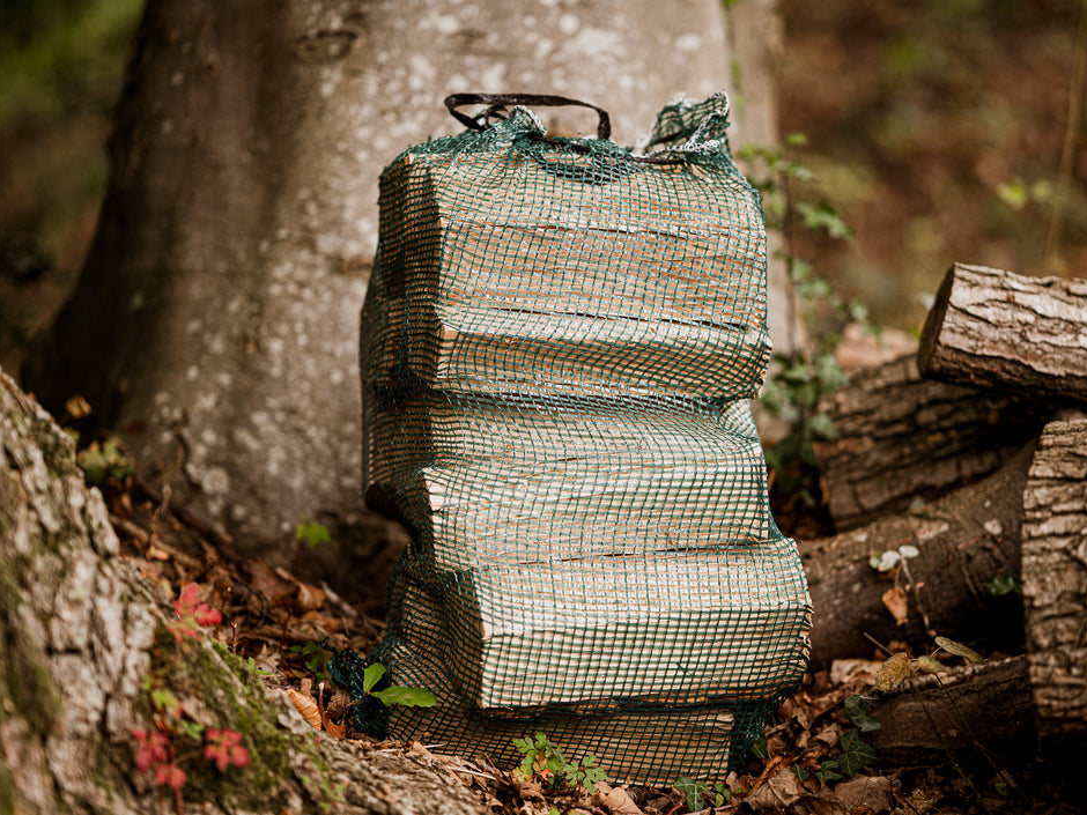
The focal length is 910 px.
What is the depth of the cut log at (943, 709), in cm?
206.4
